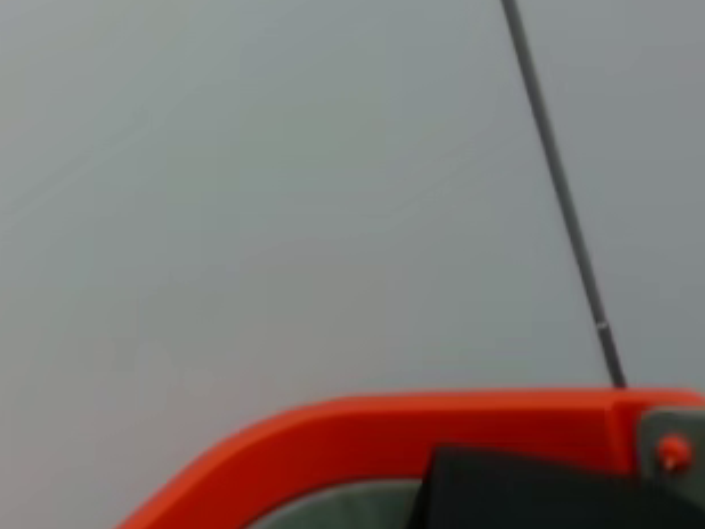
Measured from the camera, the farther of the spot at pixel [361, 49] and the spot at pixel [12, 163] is the spot at pixel [361, 49].
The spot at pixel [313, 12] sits 536 mm from the camera.
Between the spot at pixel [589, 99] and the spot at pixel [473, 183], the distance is 68 mm.
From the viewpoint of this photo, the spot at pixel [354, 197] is 545 mm away.
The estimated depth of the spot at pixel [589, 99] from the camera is 612 mm.
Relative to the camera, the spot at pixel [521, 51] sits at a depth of 598 mm.
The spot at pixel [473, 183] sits 585 mm from the camera.
